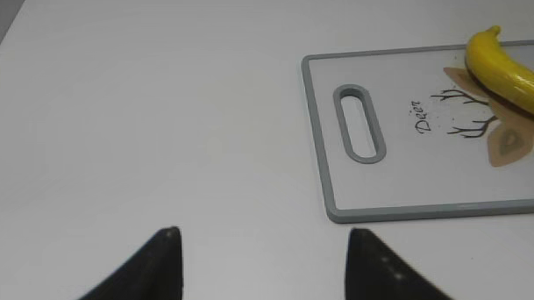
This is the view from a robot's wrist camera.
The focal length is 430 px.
> How far should the hand move laterally to line up with the glossy yellow plastic banana located at <497, 71>?
right 0.24 m
> Along the approach vector, what's the offset from the TCP to the grey-rimmed white cutting board located at <455, 156>?
0.28 m
> Estimate the left/right move needed to align the gripper with the grey-rimmed white cutting board located at <455, 156>.
right 0.19 m
